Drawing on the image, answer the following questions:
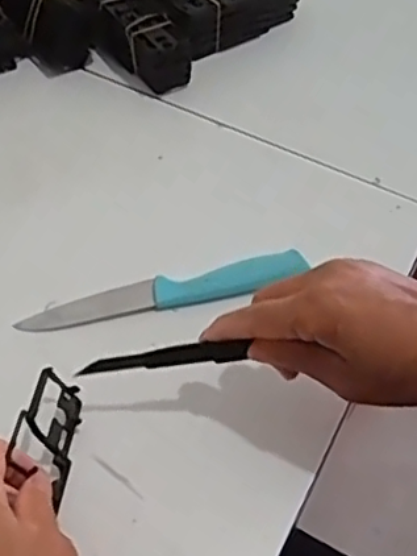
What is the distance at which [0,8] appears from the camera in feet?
1.964

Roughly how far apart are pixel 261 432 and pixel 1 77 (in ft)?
1.220

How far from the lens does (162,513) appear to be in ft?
1.321

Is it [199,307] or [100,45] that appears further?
[100,45]

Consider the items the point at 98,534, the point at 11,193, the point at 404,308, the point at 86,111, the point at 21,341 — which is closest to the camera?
the point at 404,308

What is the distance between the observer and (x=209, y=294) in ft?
1.564

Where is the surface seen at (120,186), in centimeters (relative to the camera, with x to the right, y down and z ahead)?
(-6.5, -6.8, 55.3)

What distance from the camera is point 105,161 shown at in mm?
569

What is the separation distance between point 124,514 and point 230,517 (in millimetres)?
55

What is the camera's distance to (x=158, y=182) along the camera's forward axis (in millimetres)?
559

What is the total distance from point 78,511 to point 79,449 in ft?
0.112

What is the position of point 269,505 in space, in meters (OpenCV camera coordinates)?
(0.032, 0.119, 0.410)

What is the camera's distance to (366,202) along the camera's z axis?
0.558 metres

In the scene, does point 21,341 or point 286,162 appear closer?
point 21,341

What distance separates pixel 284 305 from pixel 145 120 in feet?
0.919

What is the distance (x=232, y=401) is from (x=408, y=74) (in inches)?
41.33

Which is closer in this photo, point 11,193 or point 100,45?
point 11,193

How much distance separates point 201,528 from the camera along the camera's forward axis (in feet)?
1.310

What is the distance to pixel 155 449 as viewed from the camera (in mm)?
424

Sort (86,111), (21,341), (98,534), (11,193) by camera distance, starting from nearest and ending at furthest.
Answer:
(98,534) → (21,341) → (11,193) → (86,111)

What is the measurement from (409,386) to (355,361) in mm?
28

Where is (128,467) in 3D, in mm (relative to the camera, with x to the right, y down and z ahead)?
(-43, 100, 416)

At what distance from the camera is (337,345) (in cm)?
35.8
